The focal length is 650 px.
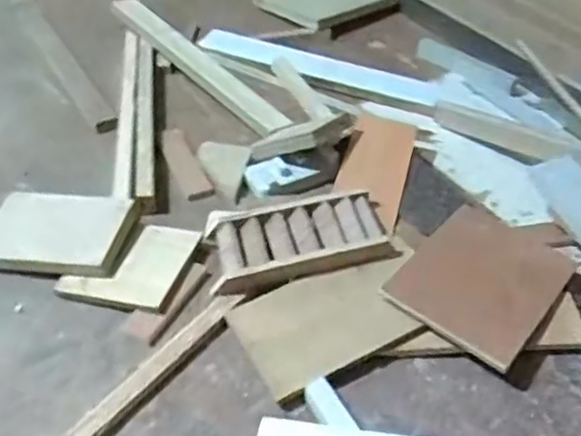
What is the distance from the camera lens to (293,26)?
109.9cm

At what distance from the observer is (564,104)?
2.872ft

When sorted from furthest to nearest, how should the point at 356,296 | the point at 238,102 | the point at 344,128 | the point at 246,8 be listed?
the point at 246,8 > the point at 238,102 > the point at 344,128 > the point at 356,296

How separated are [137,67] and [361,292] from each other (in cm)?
53.9

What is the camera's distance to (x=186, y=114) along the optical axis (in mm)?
926

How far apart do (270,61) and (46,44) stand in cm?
37.2

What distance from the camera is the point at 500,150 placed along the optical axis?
81.5 cm

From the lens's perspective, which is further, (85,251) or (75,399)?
(85,251)

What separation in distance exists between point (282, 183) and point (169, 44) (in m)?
0.361

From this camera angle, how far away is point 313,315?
0.607 metres

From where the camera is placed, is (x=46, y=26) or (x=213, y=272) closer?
(x=213, y=272)

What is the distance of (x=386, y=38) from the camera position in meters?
1.056

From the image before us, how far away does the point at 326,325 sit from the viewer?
0.604 meters

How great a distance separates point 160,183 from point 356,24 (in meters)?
0.523

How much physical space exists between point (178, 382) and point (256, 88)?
0.488 metres

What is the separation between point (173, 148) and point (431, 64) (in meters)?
0.460

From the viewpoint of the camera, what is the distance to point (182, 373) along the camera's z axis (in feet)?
1.860

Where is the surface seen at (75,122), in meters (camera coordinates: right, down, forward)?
(-0.274, -0.123, 0.853)

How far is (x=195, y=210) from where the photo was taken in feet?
2.434

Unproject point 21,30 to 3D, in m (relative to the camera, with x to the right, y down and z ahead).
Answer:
(-0.432, -0.304, 1.077)

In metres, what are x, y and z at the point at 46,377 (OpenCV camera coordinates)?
(-0.206, 0.135, 0.569)

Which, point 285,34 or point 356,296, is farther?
point 285,34

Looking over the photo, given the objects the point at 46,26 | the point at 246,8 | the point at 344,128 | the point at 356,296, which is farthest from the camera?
the point at 246,8
